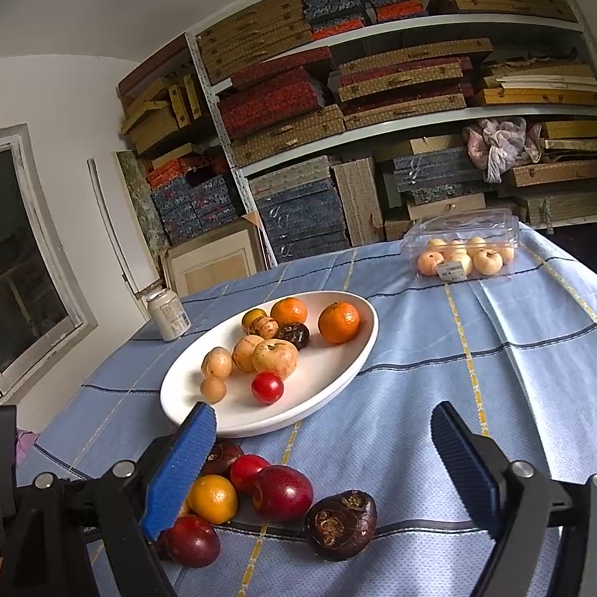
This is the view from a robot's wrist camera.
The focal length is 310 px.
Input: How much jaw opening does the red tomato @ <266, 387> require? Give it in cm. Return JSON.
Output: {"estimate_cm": 3.0}
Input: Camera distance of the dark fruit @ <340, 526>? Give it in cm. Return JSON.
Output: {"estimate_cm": 15.2}
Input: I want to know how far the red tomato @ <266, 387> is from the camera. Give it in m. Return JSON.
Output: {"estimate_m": 0.276}
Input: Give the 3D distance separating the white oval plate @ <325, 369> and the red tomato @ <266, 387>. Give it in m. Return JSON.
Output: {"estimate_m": 0.067}
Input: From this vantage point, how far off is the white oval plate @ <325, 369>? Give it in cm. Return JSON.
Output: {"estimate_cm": 31.3}
